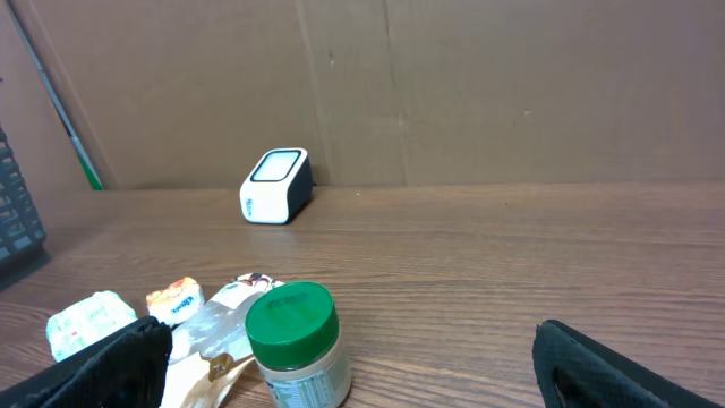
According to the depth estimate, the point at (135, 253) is 57.4 centimeters from the camera.
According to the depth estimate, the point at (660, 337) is 29.3 centimeters from the camera.
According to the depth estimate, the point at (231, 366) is 29.6 centimeters from the camera.
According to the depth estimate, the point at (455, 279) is 39.9 centimeters from the camera.
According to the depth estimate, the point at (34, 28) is 79.2 centimeters from the camera.
